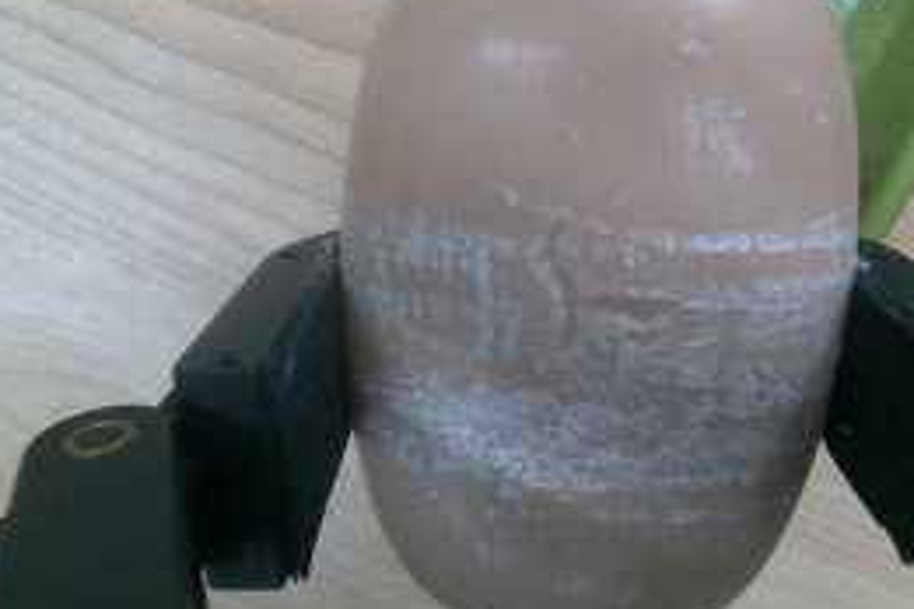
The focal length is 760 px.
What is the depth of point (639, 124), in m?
0.067
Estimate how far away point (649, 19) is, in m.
0.067
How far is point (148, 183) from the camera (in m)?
0.174
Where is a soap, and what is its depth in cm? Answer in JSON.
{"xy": [600, 229], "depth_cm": 6.8}
